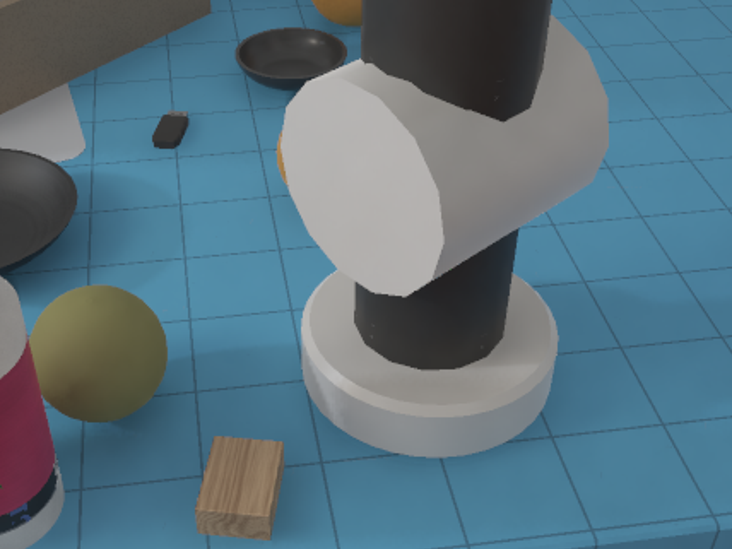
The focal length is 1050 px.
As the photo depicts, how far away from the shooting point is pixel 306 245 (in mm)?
632

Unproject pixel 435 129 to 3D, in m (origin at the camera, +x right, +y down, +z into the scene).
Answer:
(0.026, -0.055, 0.402)

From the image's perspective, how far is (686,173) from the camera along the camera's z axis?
0.703 meters

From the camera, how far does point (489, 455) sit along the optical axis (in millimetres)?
504

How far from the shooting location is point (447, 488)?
19.21 inches

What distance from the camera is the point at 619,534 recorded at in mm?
471

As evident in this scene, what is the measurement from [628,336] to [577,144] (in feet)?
0.528

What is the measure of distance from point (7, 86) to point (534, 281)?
15.75 inches

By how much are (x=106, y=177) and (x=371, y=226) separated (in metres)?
0.304

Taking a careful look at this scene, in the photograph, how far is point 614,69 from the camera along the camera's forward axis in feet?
2.677

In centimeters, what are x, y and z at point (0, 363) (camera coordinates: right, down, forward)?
(-14.0, 3.4, 39.5)

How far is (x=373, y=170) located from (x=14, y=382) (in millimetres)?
165

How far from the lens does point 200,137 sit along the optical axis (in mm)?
726

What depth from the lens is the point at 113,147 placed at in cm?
71.3

